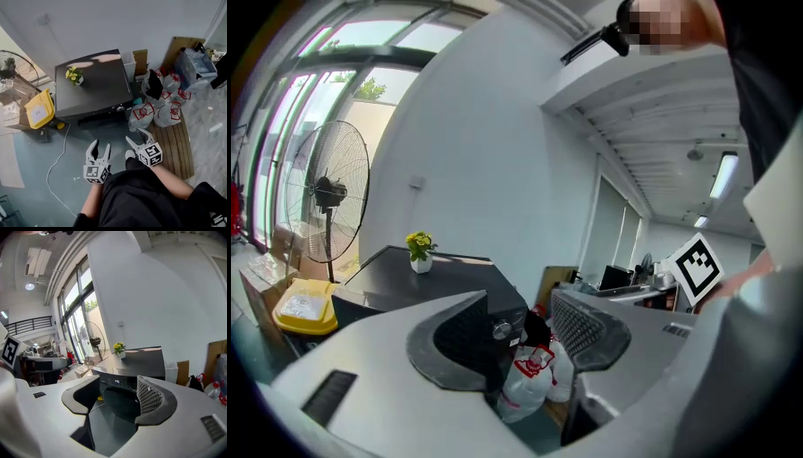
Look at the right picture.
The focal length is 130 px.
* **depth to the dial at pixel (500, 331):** 13.4 in
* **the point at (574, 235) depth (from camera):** 65.9 in
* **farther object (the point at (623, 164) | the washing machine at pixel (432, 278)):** the point at (623, 164)
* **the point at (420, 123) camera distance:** 27.7 in
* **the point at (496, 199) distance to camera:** 43.1 in
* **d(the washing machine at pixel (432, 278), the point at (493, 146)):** 40.7 in
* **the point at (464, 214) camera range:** 38.8 in
